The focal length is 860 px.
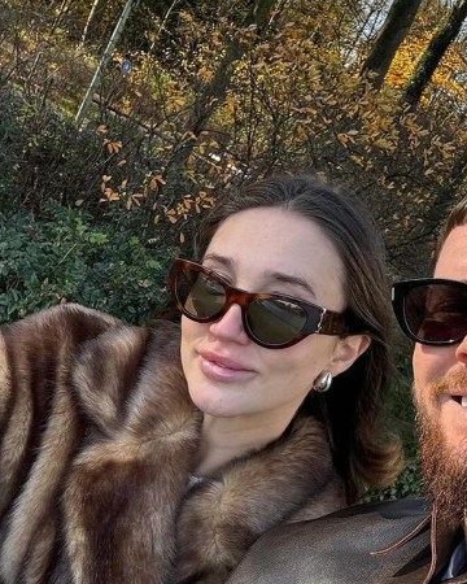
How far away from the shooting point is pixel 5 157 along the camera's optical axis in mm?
6989

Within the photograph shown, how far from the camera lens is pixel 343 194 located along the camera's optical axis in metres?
2.49

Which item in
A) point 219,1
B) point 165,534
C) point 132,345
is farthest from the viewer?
point 219,1

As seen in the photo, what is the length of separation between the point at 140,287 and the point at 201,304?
4.49 meters

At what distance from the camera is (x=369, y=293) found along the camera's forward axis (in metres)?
2.31

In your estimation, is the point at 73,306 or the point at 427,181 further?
the point at 427,181

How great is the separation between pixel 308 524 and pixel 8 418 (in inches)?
32.1

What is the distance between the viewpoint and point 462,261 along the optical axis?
149cm

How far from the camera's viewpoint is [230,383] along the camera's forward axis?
2098 millimetres

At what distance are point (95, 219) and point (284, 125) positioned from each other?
5.97ft

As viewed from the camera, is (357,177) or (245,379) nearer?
(245,379)

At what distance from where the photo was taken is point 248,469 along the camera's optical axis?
202cm

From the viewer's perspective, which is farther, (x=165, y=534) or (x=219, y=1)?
(x=219, y=1)

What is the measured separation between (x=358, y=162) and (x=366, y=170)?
0.74 feet

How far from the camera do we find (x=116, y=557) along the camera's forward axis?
1.88 meters

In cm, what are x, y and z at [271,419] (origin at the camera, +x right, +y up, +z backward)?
(10, -33, -216)

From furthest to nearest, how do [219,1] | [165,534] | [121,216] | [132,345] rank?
[219,1] > [121,216] > [132,345] > [165,534]

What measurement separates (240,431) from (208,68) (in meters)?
6.16

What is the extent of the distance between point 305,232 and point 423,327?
78 cm

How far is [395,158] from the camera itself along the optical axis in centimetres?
810

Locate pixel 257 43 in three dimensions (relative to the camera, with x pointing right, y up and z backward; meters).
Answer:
(0.19, 2.13, -7.85)

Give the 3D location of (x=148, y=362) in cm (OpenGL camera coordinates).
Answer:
(-23, -19, -227)

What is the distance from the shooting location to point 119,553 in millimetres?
1885
